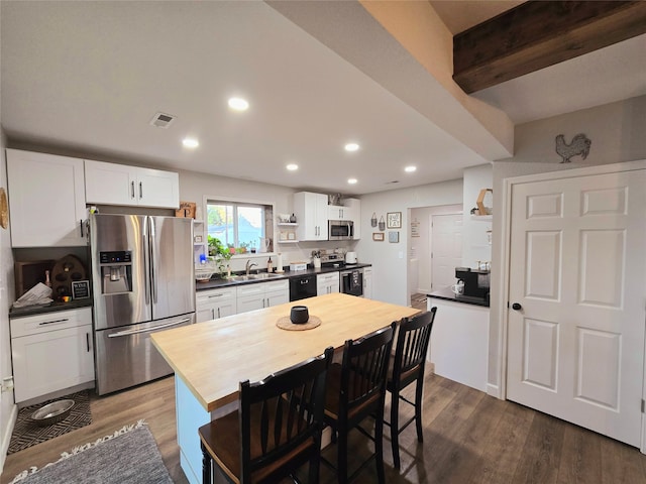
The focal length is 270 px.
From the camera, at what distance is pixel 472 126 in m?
1.75

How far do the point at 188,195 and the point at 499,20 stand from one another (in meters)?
3.67

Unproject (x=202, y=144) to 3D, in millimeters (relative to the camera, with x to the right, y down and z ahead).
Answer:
(-1182, -955, 2617)

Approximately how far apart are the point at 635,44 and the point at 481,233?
8.23 ft

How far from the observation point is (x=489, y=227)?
3.53 m

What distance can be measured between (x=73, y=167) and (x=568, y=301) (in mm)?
4561

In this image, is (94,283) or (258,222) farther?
(258,222)

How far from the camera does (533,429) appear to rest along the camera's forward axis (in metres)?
2.07

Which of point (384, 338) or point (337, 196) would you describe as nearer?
point (384, 338)

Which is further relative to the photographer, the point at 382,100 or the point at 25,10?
the point at 382,100

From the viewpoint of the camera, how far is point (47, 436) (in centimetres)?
204

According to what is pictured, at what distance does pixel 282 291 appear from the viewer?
4.08 meters

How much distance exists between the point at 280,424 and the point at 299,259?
4.15 m

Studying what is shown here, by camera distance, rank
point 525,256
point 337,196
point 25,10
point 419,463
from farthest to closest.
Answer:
1. point 337,196
2. point 525,256
3. point 419,463
4. point 25,10

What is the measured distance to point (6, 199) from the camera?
2.26m

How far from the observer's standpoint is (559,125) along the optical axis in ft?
6.94

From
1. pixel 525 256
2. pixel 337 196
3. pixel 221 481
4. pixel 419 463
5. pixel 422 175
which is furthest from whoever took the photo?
pixel 337 196

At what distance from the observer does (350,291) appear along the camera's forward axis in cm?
521

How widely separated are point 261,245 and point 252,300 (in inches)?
48.4

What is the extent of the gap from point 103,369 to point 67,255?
1.24 m

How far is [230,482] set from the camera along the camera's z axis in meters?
1.08

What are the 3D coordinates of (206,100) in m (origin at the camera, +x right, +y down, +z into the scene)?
(-0.77, -0.93, 1.76)

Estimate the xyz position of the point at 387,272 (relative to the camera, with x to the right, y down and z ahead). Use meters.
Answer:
(1.31, 0.63, 5.47)
